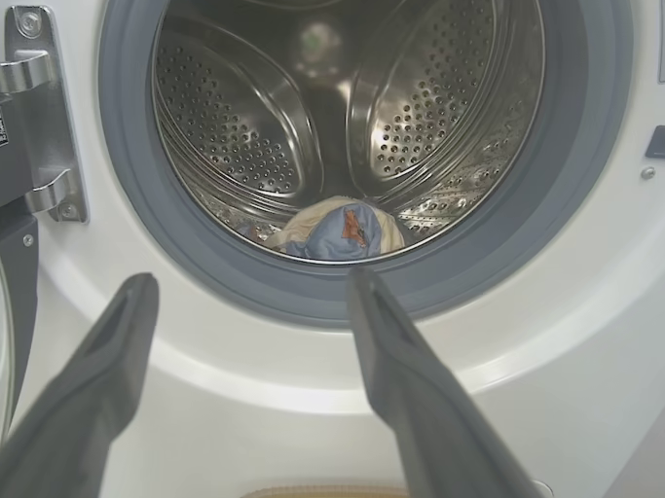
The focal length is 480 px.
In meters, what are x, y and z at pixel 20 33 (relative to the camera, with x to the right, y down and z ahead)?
(-0.180, -0.126, 0.248)

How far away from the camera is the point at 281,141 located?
664 mm

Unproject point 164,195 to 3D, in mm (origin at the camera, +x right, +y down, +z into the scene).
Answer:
(-116, -37, 317)

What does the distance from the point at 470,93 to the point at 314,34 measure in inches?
9.05

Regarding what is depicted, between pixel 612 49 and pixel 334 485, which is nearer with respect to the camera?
pixel 612 49

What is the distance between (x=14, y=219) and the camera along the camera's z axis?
25.7 centimetres

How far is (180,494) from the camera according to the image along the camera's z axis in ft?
1.512

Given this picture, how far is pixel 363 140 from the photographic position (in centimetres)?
67.7

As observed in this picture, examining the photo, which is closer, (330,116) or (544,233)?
(544,233)

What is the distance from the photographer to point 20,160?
248mm

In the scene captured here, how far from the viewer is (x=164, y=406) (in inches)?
15.49

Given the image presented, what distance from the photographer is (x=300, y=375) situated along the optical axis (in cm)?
41.3

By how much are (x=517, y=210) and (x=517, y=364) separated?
0.130 meters

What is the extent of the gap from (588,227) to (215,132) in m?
0.470

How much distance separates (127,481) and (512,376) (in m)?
0.367

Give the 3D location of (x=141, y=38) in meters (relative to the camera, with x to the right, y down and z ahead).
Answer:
(-0.111, -0.123, 0.262)

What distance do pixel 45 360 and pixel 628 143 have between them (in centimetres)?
44.9

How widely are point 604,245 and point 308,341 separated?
23.3 centimetres

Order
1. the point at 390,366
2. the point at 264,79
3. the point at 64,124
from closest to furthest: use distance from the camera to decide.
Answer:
the point at 390,366
the point at 64,124
the point at 264,79

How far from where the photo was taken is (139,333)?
0.085 metres

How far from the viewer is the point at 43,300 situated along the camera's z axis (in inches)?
12.87

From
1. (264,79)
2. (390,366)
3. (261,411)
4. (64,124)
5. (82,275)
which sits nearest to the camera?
(390,366)

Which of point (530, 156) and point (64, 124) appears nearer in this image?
point (64, 124)
